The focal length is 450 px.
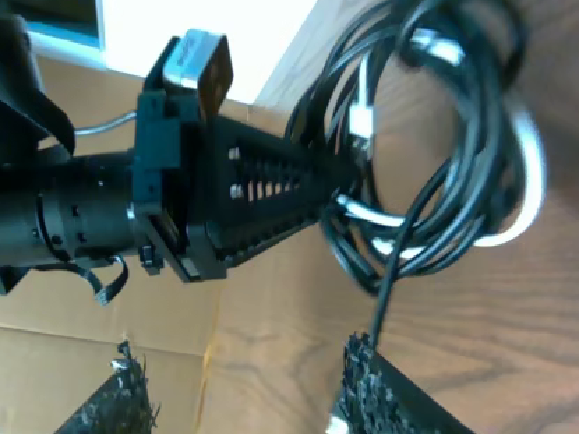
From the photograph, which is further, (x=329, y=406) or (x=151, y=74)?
(x=329, y=406)

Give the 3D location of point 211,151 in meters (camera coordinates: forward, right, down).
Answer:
(0.207, -0.036, -0.030)

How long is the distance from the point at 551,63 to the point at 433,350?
182 millimetres

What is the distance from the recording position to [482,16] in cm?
33.3

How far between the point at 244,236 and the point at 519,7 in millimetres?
234

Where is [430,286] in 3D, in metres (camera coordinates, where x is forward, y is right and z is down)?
(0.324, 0.095, 0.048)

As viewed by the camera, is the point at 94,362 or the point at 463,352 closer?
the point at 463,352

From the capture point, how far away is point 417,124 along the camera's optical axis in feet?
1.248

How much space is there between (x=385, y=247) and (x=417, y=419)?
14.7 cm

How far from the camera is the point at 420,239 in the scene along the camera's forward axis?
0.191 metres

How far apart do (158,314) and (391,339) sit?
68.1cm

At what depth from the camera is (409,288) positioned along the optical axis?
13.62 inches

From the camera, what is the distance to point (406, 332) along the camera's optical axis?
0.336m

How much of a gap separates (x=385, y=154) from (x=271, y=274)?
0.306 metres

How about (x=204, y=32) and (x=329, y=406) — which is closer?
(x=204, y=32)

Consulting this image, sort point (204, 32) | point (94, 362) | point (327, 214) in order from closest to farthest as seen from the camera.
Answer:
1. point (327, 214)
2. point (204, 32)
3. point (94, 362)

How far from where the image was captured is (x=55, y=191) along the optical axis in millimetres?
199

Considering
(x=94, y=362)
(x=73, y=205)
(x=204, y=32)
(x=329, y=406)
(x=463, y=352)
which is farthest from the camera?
(x=94, y=362)

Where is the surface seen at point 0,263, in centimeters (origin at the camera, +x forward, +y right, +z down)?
(20.6, -14.3, 2.3)

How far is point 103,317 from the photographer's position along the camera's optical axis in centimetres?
88.8

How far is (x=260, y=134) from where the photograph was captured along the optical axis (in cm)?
22.1

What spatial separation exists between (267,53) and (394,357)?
71.3 cm

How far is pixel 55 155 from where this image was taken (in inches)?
8.31
